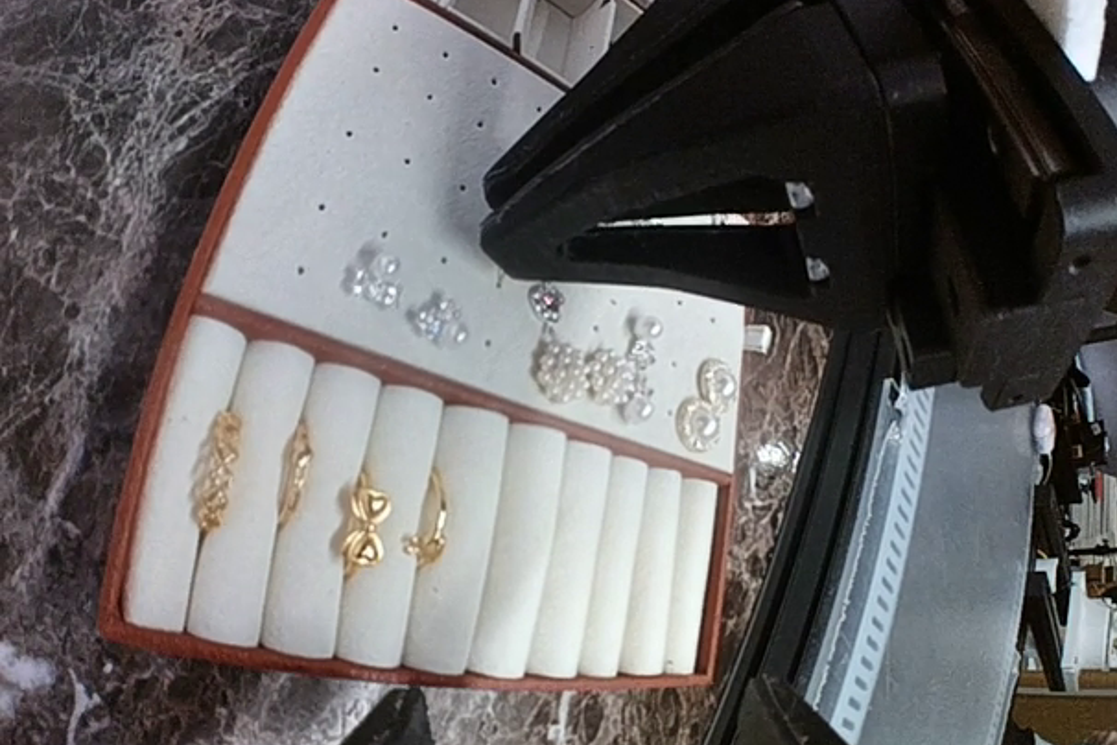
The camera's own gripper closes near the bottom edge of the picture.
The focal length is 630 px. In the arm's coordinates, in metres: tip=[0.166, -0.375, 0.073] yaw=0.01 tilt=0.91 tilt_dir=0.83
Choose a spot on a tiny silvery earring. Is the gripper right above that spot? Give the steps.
Tiny silvery earring: pixel (435, 321)
Where the gripper would land: (589, 716)
Gap right in the picture ≈ -0.008 m
Gap up in the picture ≈ 0.072 m
Picture right, in the arm's axes = (cos(yaw), sin(yaw)) = (cos(0.01), sin(0.01)) = (1.000, 0.010)
Picture up, in the arm's axes = (-sin(yaw), cos(yaw)) = (-0.010, 1.000)
Move = gap right × picture right + gap up × picture up = -0.008 × (1.000, 0.010) + 0.072 × (-0.010, 1.000) = (-0.009, 0.072) m
Target = tip + move = (0.166, -0.375) + (-0.009, 0.072) = (0.157, -0.303) m
Length of the move = √((-0.009)² + 0.072²) = 0.073 m
Lined up (within 0.02 m)? 0.073 ≥ 0.02, so no
